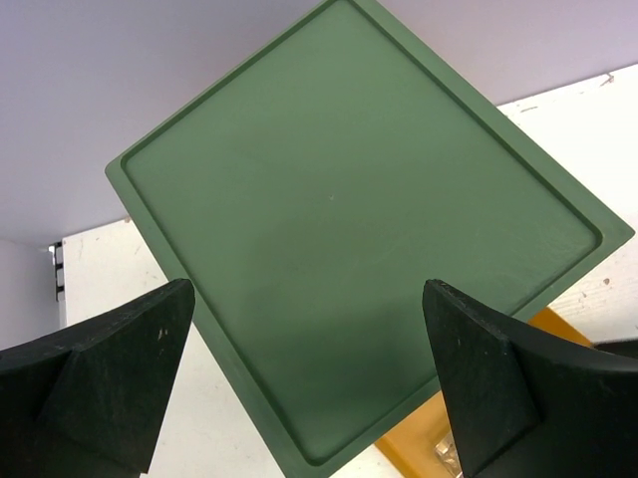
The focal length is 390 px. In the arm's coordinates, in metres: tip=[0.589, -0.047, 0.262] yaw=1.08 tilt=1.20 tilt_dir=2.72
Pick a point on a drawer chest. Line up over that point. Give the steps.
Drawer chest: pixel (349, 229)
Spot straight below the gripper: (322, 301)
Error right in the image ≈ 0.014 m
Error up in the image ≈ 0.033 m
Image right, in the arm's axes = (cos(yaw), sin(yaw)) = (cos(1.08), sin(1.08)) = (0.471, 0.882)
Image up, in the arm's axes = (-sin(yaw), cos(yaw)) = (-0.882, 0.471)
Move = error right × image right + error up × image up = 0.014 × (0.471, 0.882) + 0.033 × (-0.882, 0.471) = (-0.023, 0.028) m
Target = tip + move = (0.589, -0.047) + (-0.023, 0.028) = (0.566, -0.019) m
Distance to move = √((-0.023)² + 0.028²) = 0.036 m
Lined up before moving (within 0.02 m)? 0.036 ≥ 0.02, so no
